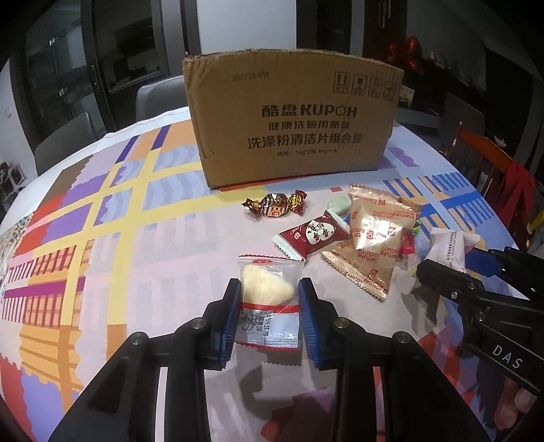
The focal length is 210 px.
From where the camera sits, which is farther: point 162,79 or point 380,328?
point 162,79

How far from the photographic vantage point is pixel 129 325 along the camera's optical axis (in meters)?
0.14

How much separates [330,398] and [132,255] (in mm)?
217

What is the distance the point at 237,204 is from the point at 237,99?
10.8 centimetres

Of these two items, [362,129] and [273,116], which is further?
[362,129]

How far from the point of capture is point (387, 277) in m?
0.14

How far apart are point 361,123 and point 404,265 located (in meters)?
0.16

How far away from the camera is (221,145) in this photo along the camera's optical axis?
0.19 meters

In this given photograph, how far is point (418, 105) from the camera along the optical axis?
1845mm

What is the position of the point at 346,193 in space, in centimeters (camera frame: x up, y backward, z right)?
(4.4, -23.0, 9.1)

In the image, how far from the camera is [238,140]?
0.19 m

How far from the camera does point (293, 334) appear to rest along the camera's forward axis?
98 millimetres

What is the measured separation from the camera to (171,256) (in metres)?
0.18

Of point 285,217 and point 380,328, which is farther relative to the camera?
point 285,217

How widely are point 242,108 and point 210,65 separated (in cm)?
5.2

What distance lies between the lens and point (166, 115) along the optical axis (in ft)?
1.55

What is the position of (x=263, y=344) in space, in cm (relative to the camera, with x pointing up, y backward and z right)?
(-5.7, -9.4, -0.3)

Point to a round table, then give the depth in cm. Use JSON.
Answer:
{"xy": [102, 211], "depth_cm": 22.8}
